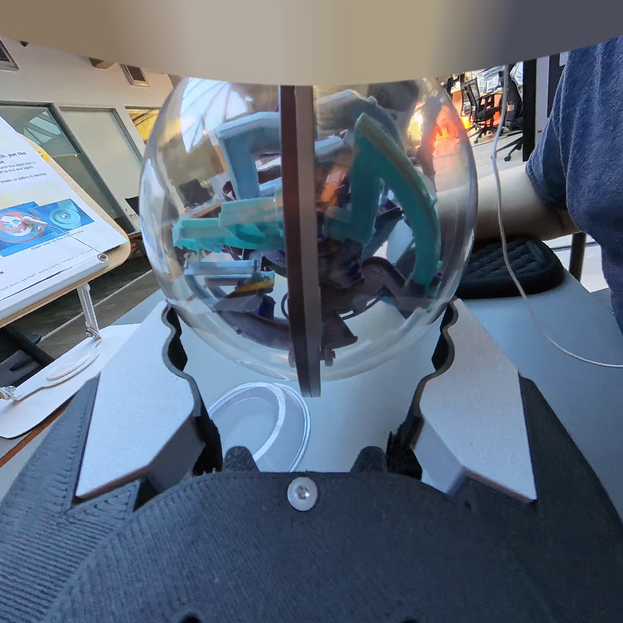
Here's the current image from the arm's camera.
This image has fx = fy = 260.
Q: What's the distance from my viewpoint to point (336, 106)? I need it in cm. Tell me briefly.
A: The depth of point (336, 106) is 7.2 cm.
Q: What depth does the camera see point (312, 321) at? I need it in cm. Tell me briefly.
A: From the lens, point (312, 321) is about 7.7 cm away.
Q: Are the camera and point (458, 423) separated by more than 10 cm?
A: no
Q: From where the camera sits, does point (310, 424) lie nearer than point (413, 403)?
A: no
